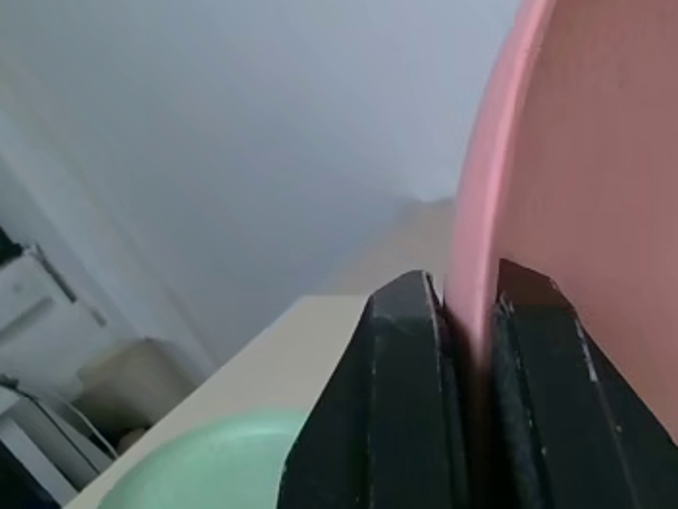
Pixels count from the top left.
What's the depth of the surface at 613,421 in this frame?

About 6.5 centimeters.

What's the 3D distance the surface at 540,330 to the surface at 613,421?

About 1.1 centimeters.

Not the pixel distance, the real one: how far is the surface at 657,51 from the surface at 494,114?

About 6.1 centimeters.

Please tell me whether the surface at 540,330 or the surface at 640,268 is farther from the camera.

The surface at 640,268.

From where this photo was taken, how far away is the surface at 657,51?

About 12.8 centimeters.

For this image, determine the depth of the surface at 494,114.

About 8.4 centimeters.

